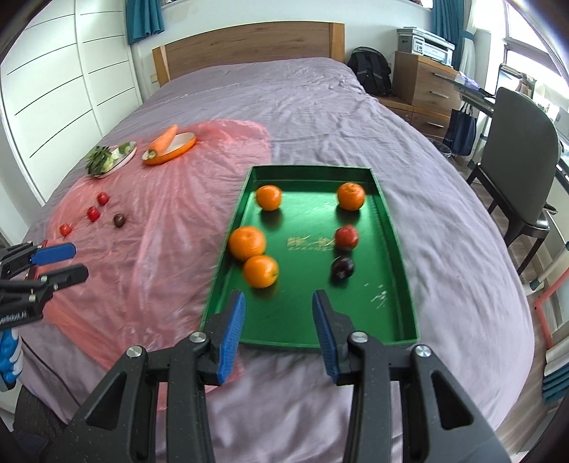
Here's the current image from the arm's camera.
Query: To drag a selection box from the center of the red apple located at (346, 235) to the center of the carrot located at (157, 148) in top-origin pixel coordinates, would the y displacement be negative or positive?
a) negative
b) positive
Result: a) negative
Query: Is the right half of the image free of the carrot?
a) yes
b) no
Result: a) yes
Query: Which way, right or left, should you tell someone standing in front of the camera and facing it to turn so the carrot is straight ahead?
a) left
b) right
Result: b) right
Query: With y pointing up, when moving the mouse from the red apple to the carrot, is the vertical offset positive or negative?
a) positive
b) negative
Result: a) positive
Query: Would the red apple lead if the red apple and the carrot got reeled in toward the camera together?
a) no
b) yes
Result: b) yes
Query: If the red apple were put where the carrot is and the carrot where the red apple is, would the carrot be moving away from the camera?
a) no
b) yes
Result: a) no
